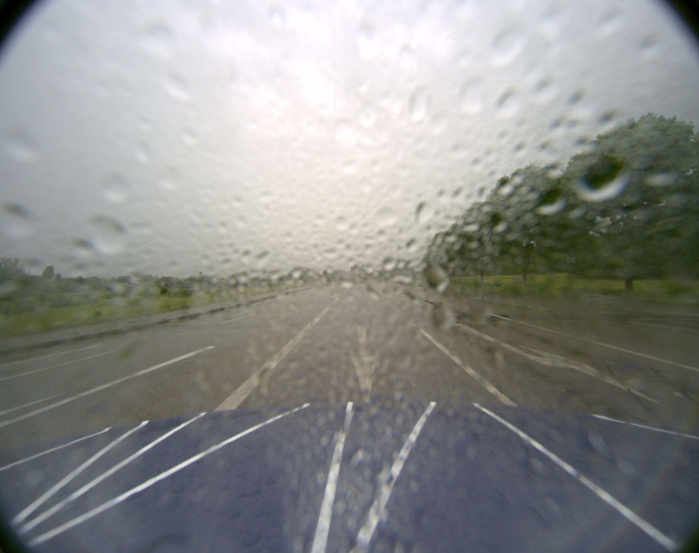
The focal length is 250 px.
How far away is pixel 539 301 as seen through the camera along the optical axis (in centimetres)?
1640

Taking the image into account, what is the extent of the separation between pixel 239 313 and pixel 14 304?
33348 millimetres

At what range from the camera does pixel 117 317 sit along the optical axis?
37.1 ft

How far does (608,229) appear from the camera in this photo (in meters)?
17.6

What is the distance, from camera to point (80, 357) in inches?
251

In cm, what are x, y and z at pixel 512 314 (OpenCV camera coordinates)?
(640, 141, 973)

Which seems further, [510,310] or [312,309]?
[312,309]

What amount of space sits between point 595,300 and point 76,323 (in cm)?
2484

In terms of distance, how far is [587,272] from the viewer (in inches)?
2016

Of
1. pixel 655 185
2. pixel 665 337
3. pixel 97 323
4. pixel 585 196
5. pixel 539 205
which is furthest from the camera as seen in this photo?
pixel 539 205

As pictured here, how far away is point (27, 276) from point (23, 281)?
69cm

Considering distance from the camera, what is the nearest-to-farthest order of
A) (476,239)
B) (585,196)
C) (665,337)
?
1. (665,337)
2. (585,196)
3. (476,239)

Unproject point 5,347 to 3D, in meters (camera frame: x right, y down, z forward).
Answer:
(-10.61, 2.07, 7.53)

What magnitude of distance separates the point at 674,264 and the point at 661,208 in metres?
39.1

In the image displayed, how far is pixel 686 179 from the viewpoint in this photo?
1285 cm

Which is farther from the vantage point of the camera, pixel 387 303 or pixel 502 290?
pixel 502 290

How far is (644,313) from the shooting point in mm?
10066

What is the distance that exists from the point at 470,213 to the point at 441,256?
1273 centimetres

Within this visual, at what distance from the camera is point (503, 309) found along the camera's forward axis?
37.5 ft

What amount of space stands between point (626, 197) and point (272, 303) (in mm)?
22761

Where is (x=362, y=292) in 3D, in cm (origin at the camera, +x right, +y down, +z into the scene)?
(121, 141, 2544)

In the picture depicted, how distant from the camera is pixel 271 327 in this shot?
8.87 m

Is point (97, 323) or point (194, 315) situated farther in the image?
point (194, 315)
